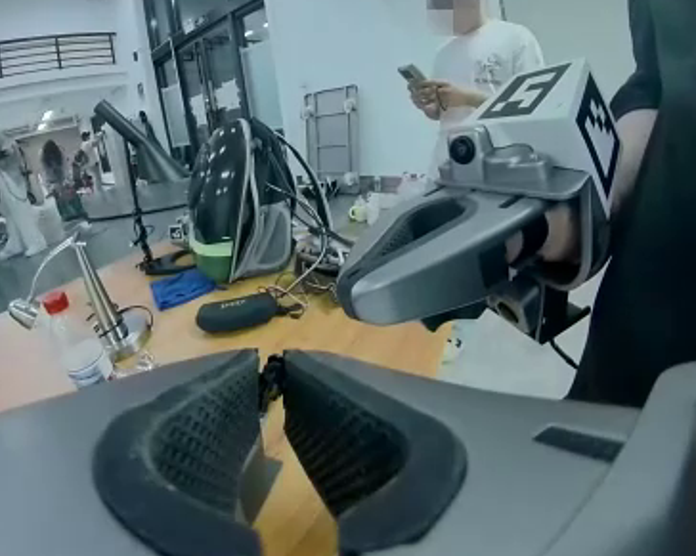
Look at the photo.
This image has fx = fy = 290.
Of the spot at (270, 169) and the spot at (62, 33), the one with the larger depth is the spot at (62, 33).
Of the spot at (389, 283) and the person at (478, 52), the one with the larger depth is the person at (478, 52).
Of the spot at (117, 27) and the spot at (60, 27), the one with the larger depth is the spot at (117, 27).
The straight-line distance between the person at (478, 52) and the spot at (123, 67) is 6.47 m.
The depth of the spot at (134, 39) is 3.18 m.
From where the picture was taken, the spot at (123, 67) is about 3.54 m away.
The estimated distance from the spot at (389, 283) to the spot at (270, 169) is 0.57 m.
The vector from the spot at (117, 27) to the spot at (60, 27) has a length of 1.21 m.
